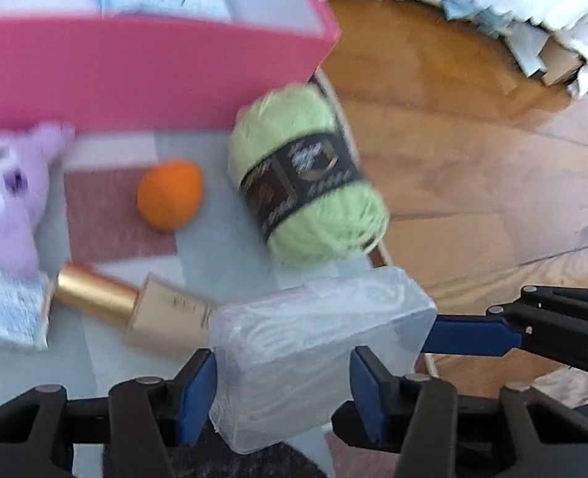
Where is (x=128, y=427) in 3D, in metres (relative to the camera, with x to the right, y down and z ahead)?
(-0.031, 0.035, 0.078)

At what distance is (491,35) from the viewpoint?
77.0 centimetres

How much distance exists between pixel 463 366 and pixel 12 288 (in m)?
0.36

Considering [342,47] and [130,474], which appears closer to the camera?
[130,474]

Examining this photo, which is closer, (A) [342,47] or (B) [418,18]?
(A) [342,47]

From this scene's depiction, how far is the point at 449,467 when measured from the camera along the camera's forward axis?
6.3 cm

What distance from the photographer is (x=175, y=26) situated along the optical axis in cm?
22.7

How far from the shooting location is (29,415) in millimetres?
79

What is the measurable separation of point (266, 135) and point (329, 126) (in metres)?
0.04

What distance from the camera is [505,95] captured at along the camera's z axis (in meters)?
0.68

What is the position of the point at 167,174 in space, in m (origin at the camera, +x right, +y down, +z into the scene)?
(-0.076, -0.040, 0.271)

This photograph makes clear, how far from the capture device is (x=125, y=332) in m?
0.24

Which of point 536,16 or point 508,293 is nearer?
point 508,293

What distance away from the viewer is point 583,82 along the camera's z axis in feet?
2.71

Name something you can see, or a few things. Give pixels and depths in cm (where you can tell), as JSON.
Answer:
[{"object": "gold-capped bottle", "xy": [129, 303], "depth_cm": 23.5}, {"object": "clear box", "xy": [320, 340]}]

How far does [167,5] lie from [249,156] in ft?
0.58

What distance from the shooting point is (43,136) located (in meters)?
0.25

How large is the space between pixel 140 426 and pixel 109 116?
0.825 feet
